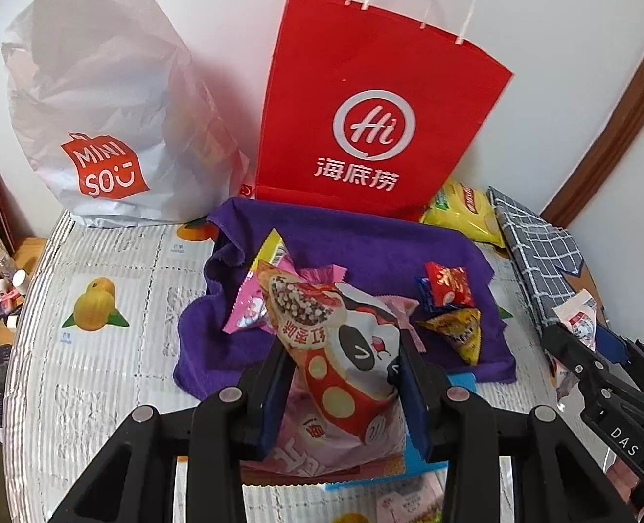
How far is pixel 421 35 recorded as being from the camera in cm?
19.7

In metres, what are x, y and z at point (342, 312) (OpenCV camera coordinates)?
(0.007, 0.018, 0.103)

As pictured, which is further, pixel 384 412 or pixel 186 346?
pixel 186 346

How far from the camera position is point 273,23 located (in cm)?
27.3

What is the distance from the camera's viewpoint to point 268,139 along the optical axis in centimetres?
28.9

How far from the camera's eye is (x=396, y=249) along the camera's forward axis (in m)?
0.391

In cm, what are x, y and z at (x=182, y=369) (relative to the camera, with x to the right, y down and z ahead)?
(-12.7, 9.6, 23.7)

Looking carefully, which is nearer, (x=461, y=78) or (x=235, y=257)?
(x=461, y=78)

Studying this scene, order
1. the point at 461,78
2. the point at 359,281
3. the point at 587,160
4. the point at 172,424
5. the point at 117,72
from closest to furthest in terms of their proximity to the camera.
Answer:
1. the point at 172,424
2. the point at 117,72
3. the point at 461,78
4. the point at 359,281
5. the point at 587,160

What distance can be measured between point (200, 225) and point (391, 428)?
1.059ft

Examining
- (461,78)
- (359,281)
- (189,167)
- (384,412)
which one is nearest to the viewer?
(384,412)

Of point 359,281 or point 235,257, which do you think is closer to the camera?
point 235,257

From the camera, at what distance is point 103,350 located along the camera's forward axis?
231mm

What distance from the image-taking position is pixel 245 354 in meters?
0.265

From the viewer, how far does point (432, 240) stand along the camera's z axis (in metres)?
0.395

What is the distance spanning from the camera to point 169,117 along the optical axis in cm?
21.8

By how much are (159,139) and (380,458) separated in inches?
11.06

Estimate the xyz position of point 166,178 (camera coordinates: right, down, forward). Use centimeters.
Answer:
(-15.6, -8.2, 26.4)

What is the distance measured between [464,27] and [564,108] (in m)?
0.277

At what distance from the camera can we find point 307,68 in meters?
0.228

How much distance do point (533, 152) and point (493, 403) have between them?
477 millimetres

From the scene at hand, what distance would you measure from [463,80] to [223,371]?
1.114ft

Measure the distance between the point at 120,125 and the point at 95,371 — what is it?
0.226 meters
